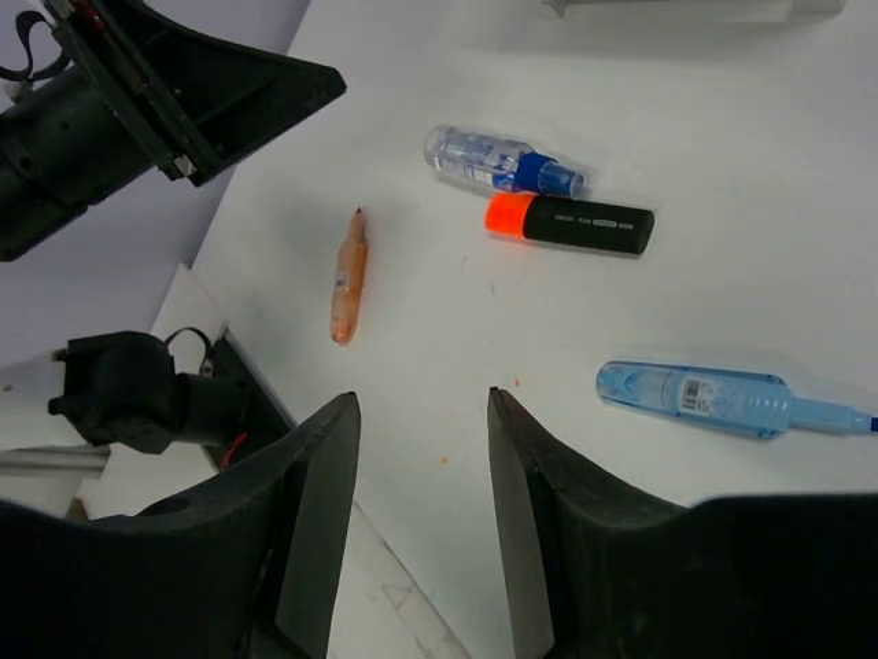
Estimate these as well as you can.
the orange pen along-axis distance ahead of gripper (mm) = 256
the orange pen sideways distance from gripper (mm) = left 64
